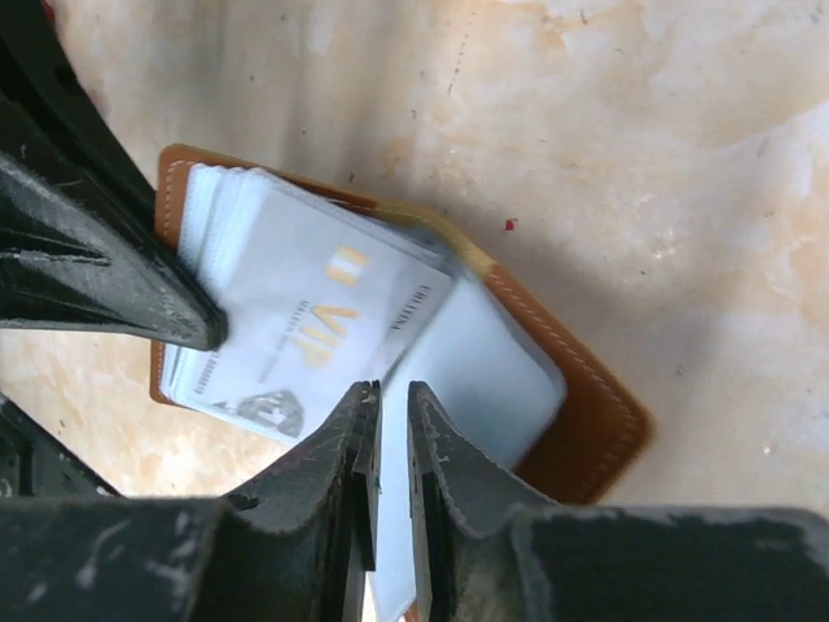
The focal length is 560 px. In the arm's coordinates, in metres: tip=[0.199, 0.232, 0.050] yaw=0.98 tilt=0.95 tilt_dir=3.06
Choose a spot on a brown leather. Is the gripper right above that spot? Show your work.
Brown leather: at (593, 439)
Where the gripper would land: (461, 371)
Offset right in the image ≈ 0.049 m
Offset up in the image ≈ -0.010 m
Image right, in the arm's axes = (cos(yaw), sin(yaw)) = (cos(0.98), sin(0.98)) = (0.557, 0.830)
Image up, in the arm's axes = (-sin(yaw), cos(yaw)) = (-0.830, 0.557)
Move = offset right × image right + offset up × image up = 0.049 × (0.557, 0.830) + (-0.010) × (-0.830, 0.557) = (0.036, 0.035) m
New position = tip + move = (0.199, 0.232) + (0.036, 0.035) = (0.235, 0.267) m
Distance to move = √(0.036² + 0.035²) = 0.050 m
Lined up (within 0.02 m)? 0.050 ≥ 0.02, so no
